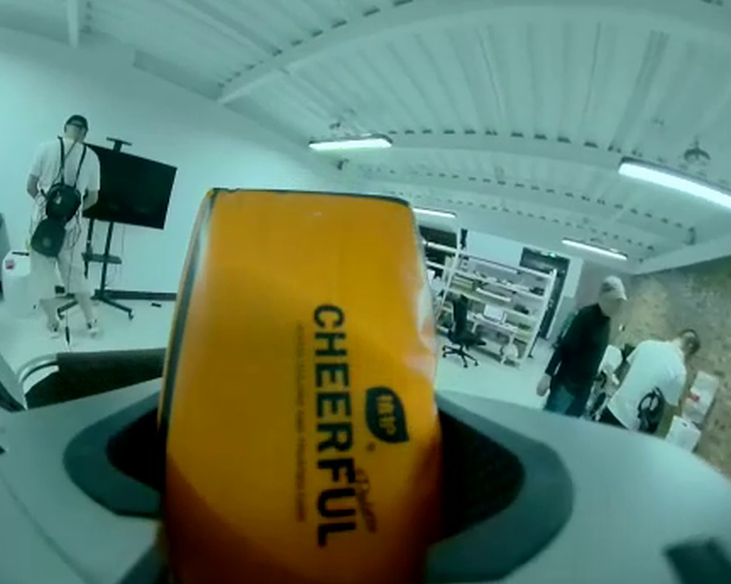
<question>What is the true 3D distance from pixel (349, 183) to pixel (239, 170)?</question>
<answer>2.18 metres</answer>
<question>What is the true 3D distance from pixel (396, 122) to pixel (339, 93)?</question>
<answer>0.76 metres</answer>
<question>What is the true 3D distance from pixel (202, 435) to pixel (417, 148)?</question>
<answer>3.28 metres</answer>
<question>How much distance separates the camera from pixel (349, 183)?</question>
<answer>4.49 metres</answer>
